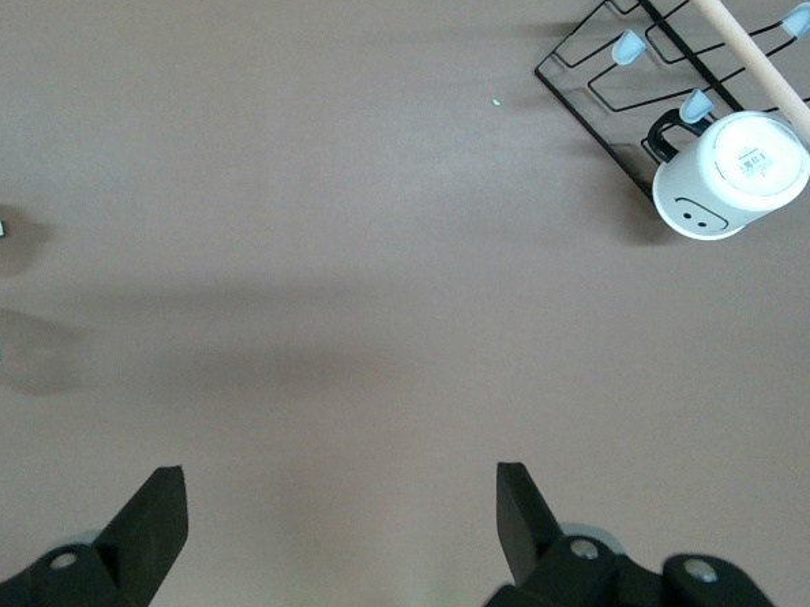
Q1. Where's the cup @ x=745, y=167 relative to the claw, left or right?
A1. Right, judging by the image.

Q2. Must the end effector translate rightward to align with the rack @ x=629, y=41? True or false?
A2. true

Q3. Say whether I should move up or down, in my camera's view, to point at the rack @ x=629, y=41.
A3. Needs to go up.

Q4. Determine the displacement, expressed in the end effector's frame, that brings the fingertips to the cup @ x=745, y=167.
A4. Go 31.0 cm right, 12.1 cm up and 27.0 cm forward.

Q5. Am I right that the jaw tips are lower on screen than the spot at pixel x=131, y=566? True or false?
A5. False.

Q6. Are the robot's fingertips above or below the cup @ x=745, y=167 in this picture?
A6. The robot's fingertips appear below the cup @ x=745, y=167 in the picture.

